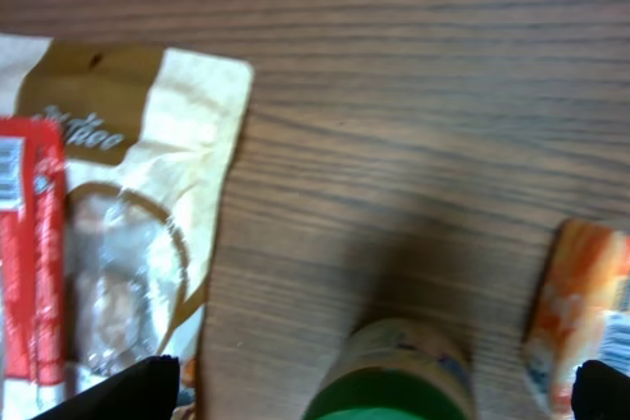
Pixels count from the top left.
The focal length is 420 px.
Reply with right or left: which side of the red stick-shaped packet at 24,146 is the brown-and-white snack pouch at 146,102 on in the image?
Right

Would the gripper fingertips undershoot the brown-and-white snack pouch at 146,102 given a forward move of 9.2 centimetres? (Y/N)
Y

In the image, which vertical direction moves the gripper toward the red stick-shaped packet at 24,146?
Up

